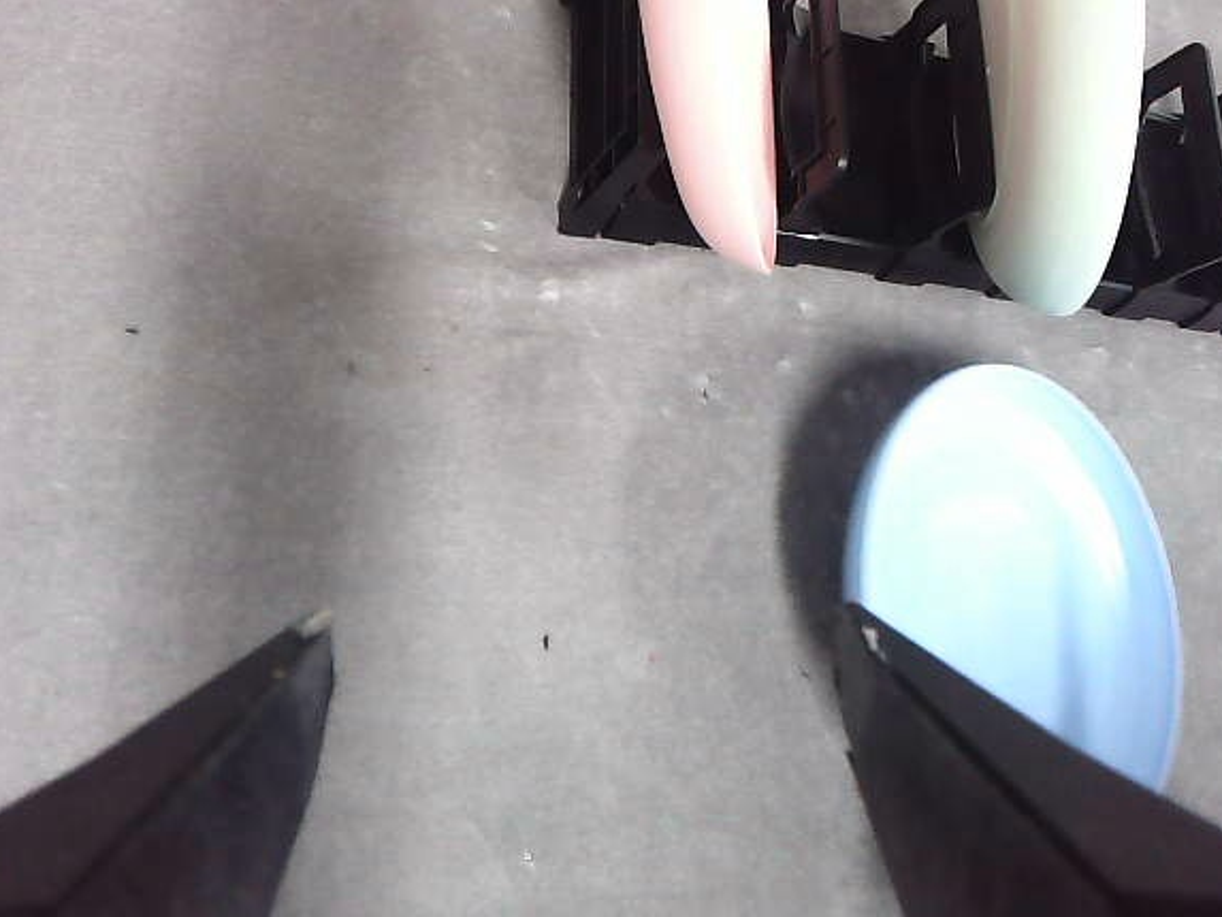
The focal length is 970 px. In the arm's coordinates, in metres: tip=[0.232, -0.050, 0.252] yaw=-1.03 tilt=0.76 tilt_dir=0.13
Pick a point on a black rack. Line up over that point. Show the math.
Black rack: at (883, 118)
Going straight down, the gripper lands at: (351, 701)
Offset right in the picture ≈ 0.220 m
Offset up in the picture ≈ 0.259 m
Picture right, in the arm's axes = (cos(yaw), sin(yaw)) = (cos(-1.03), sin(-1.03)) = (0.515, -0.857)
Picture up, in the arm's axes = (-sin(yaw), cos(yaw)) = (0.857, 0.515)
Move = offset right × picture right + offset up × picture up = 0.220 × (0.515, -0.857) + 0.259 × (0.857, 0.515) = (0.335, -0.055) m
Target = tip + move = (0.232, -0.050) + (0.335, -0.055) = (0.567, -0.105) m
Distance to move = √(0.335² + (-0.055)²) = 0.339 m
Lined up before the move (within 0.02 m)? 0.339 ≥ 0.02, so no
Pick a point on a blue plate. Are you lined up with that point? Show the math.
Blue plate: at (1003, 532)
Going straight down, the gripper lands at: (351, 701)
Offset right in the picture ≈ 0.289 m
Offset up in the picture ≈ 0.076 m
Picture right, in the arm's axes = (cos(yaw), sin(yaw)) = (cos(-1.03), sin(-1.03)) = (0.515, -0.857)
Picture up, in the arm's axes = (-sin(yaw), cos(yaw)) = (0.857, 0.515)
Move = offset right × picture right + offset up × picture up = 0.289 × (0.515, -0.857) + 0.076 × (0.857, 0.515) = (0.214, -0.209) m
Target = tip + move = (0.232, -0.050) + (0.214, -0.209) = (0.446, -0.259) m
Distance to move = √(0.214² + (-0.209)²) = 0.299 m
Lined up (within 0.02 m)? 0.299 ≥ 0.02, so no
